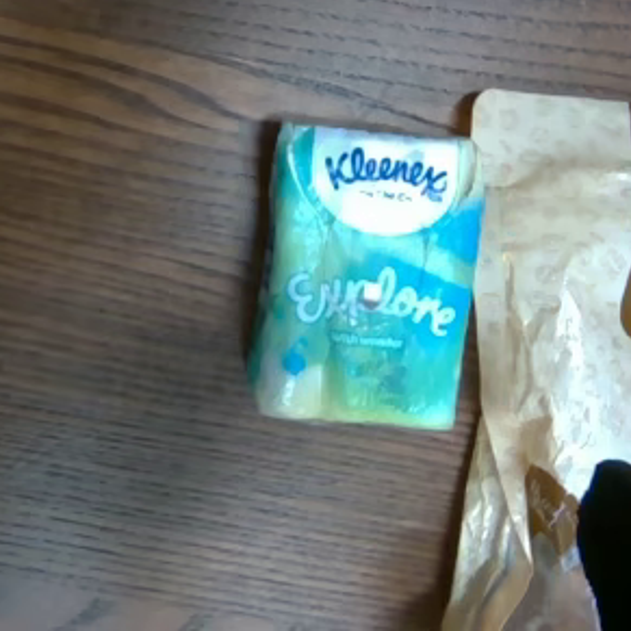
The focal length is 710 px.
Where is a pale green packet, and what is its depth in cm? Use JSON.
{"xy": [376, 194], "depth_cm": 17.0}
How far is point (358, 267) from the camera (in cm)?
17.1
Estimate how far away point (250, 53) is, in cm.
19.0
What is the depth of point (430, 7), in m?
0.19
